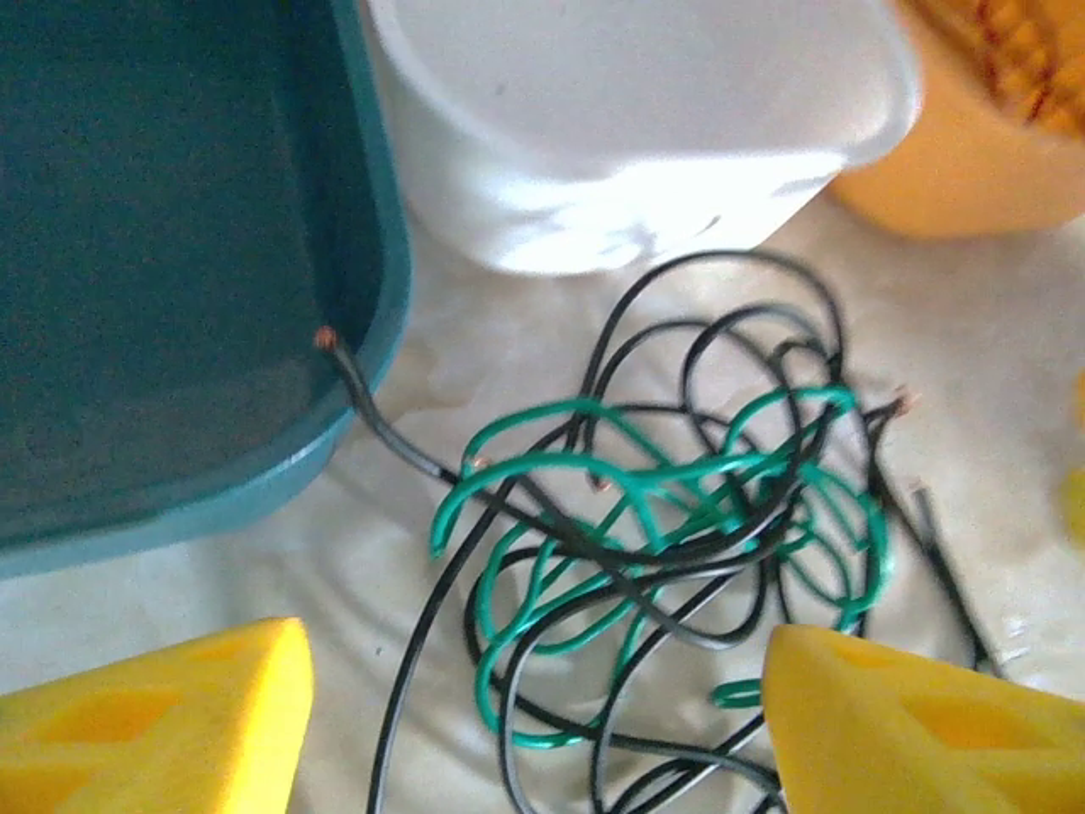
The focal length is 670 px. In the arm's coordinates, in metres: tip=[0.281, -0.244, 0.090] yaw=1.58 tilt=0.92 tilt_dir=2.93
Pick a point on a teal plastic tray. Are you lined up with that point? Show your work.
Teal plastic tray: at (200, 211)
Where the gripper would land if it went straight down: (445, 684)
Gap right in the image ~ -0.081 m
Gap up in the image ~ 0.125 m
Image right, in the arm's axes = (cos(yaw), sin(yaw)) = (cos(1.58), sin(1.58)) = (-0.009, 1.000)
Image up, in the arm's axes = (-sin(yaw), cos(yaw)) = (-1.000, -0.009)
Move = gap right * image right + gap up * image up = -0.081 * (-0.009, 1.000) + 0.125 * (-1.000, -0.009) = (-0.124, -0.082) m
New position = tip + move = (0.281, -0.244) + (-0.124, -0.082) = (0.157, -0.326) m
Distance to move = sqrt((-0.124)**2 + (-0.082)**2) = 0.149 m
Lined up (within 0.02 m)? 0.149 >= 0.02, so no
